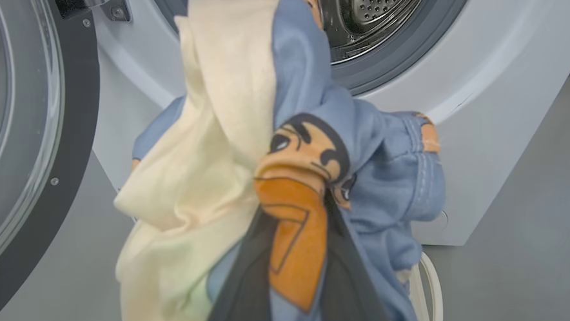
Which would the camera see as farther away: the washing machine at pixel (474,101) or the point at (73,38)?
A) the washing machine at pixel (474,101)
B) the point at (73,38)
A
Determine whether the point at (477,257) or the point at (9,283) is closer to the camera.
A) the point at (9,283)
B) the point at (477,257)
A
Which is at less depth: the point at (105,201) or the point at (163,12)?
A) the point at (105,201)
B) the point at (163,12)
B
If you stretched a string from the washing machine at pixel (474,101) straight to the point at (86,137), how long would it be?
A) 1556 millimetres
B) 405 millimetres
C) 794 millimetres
B
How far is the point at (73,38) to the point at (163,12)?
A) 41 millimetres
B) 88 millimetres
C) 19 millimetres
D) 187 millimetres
B
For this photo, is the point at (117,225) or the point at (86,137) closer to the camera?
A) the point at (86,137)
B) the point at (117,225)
A
